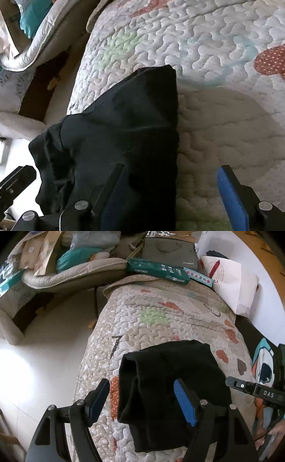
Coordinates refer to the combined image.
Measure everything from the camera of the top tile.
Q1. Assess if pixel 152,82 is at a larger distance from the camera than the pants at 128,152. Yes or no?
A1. Yes.

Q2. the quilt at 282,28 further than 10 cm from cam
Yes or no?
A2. Yes.

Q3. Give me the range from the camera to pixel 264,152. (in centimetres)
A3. Estimated at 13.9 cm.

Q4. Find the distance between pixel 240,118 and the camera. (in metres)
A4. Somewhere near 0.165 m.

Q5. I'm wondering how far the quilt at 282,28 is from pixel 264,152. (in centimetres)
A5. 15.6 cm or so.

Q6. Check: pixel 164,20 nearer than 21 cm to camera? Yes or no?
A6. No.

